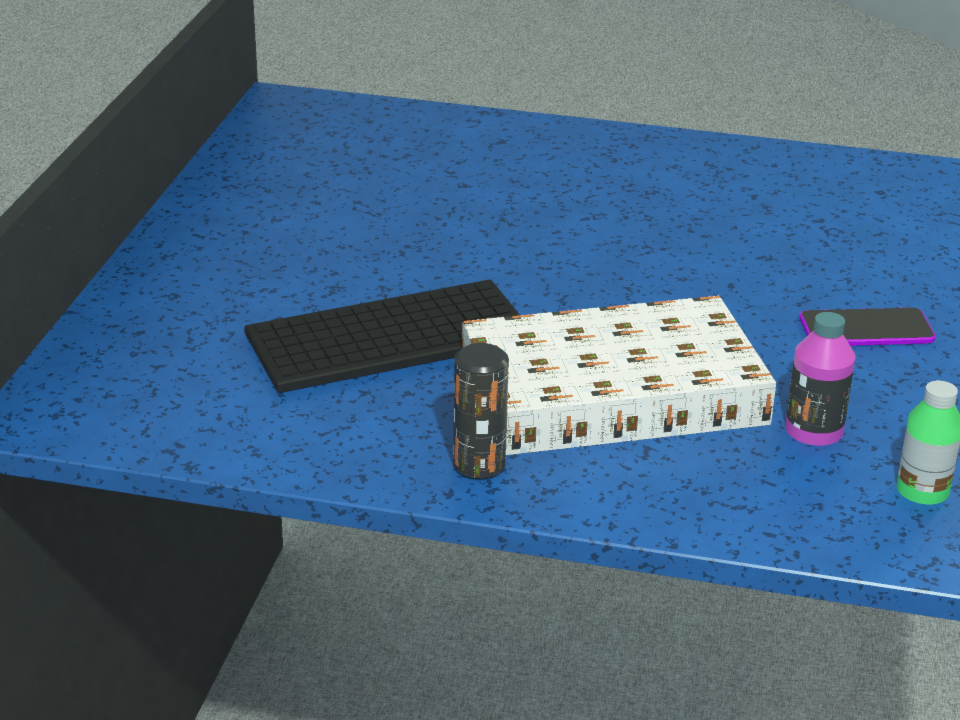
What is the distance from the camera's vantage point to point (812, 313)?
2042mm

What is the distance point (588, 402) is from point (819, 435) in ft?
0.80

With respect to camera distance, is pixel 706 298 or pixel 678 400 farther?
pixel 706 298

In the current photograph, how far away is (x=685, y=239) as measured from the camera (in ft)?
7.23

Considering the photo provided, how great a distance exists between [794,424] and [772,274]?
34.5cm

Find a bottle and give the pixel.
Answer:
(930, 446)

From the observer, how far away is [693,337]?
1905 mm

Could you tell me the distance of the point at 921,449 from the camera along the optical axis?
5.645 feet

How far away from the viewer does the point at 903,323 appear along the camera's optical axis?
2.03m

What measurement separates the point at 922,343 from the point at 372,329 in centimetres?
62.3

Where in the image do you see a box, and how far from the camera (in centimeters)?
[626,373], 184.2 centimeters

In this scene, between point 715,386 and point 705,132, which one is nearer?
point 715,386

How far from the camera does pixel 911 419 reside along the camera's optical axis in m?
1.72

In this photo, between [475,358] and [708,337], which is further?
[708,337]

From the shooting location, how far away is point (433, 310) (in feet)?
6.62

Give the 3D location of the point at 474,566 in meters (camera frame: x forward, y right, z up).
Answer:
(3.034, -0.009, -0.355)

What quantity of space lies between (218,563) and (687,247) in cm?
96.4

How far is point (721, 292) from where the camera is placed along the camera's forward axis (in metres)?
2.10

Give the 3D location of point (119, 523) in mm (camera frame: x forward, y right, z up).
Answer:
(2290, -467, -212)
